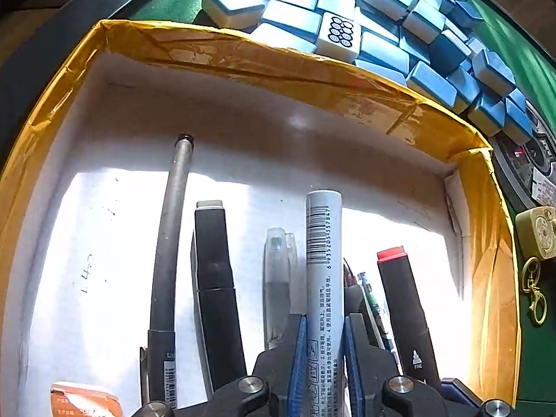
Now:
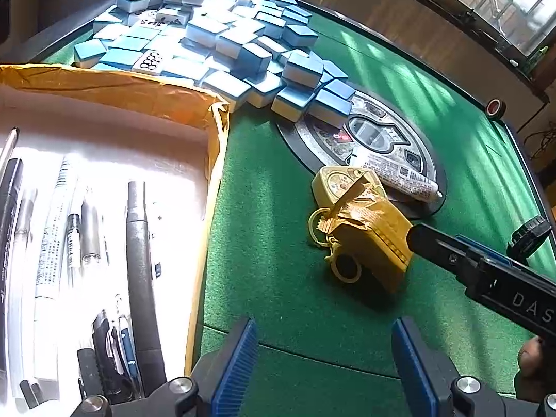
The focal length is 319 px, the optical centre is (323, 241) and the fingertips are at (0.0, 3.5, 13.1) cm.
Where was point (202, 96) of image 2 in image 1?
[464, 129]
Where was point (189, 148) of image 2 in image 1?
[421, 180]
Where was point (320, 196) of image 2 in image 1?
[526, 241]
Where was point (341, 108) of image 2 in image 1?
[524, 125]
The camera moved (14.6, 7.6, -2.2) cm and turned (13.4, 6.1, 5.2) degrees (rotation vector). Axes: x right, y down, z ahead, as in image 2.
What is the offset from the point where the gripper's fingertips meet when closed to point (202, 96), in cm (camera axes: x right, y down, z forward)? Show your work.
Match in image 1: (464, 129)
Lens distortion: too large to triangulate
Depth ≈ 20.3 cm
Right of the camera ≈ -8.8 cm
Down from the camera ≈ -10.6 cm
From the fingertips = (right, down, depth) − fingertips = (-8.8, -10.6, 20.3) − (0.0, 3.5, 13.1) = (-8.8, -14.1, 7.2) cm
Between the fingers? no
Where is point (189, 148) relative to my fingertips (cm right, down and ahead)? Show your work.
Match in image 1: (421, 180)
Lens distortion: too large to triangulate
Depth ≈ 21.9 cm
Right of the camera ≈ -10.2 cm
Down from the camera ≈ -7.1 cm
From the fingertips = (right, down, depth) − fingertips = (-10.2, -7.1, 21.9) − (0.0, 3.5, 13.1) = (-10.2, -10.6, 8.8) cm
Between the fingers? no
